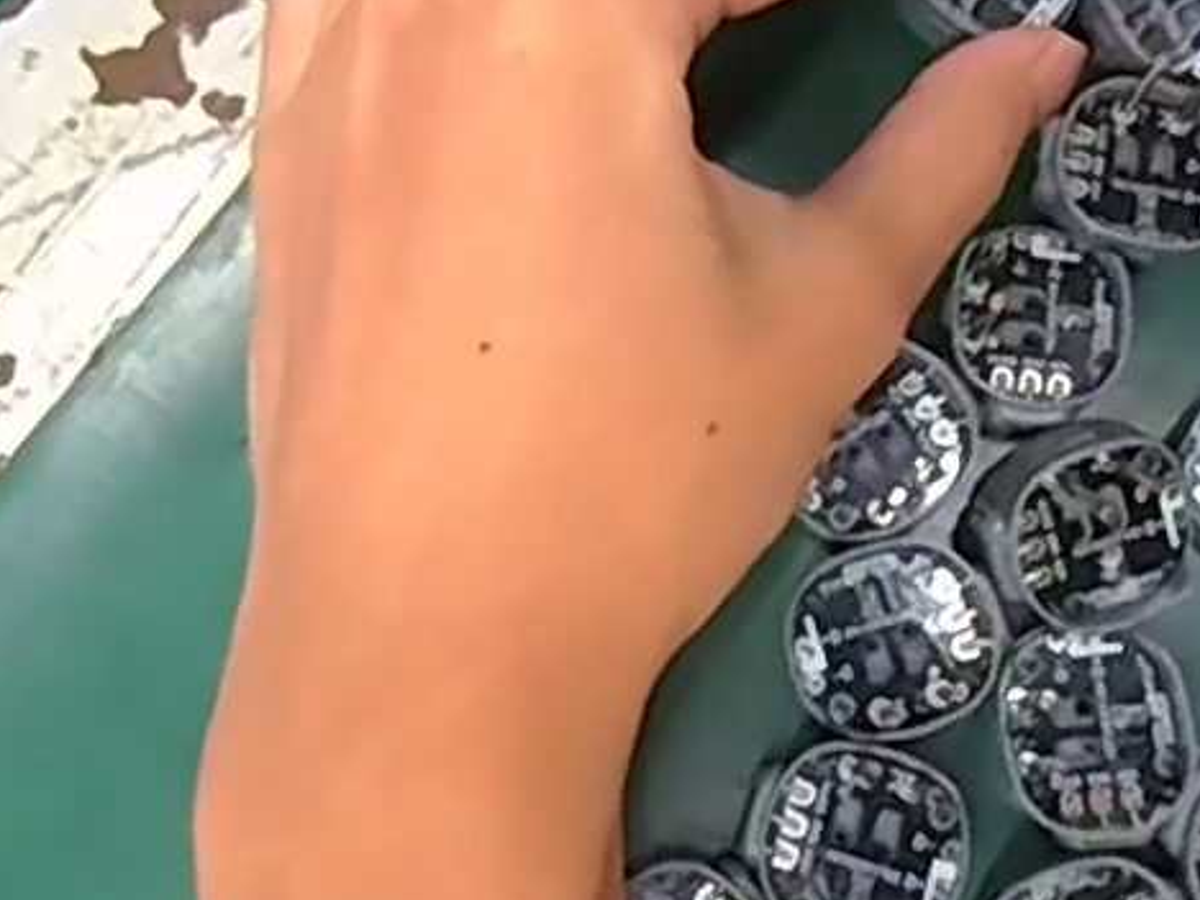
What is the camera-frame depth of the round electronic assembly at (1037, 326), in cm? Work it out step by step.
Edge pixels: (1036, 225), (1036, 431)
Physical size across the line of sight ≈ 2.9 cm
Size in the image = 431 − 225 = 206 px
Focal length ≈ 1610 px
Depth = focal length × physical size ÷ size in the image = 1610 × 2.9 ÷ 206 = 22.7 cm
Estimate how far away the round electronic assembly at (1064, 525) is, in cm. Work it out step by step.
Edge pixels: (966, 525), (1190, 525)
Physical size across the line of sight ≈ 3.0 cm
Size in the image = 1190 − 966 = 224 px
Depth = focal length × physical size ÷ size in the image = 1610 × 3.0 ÷ 224 = 21.6 cm
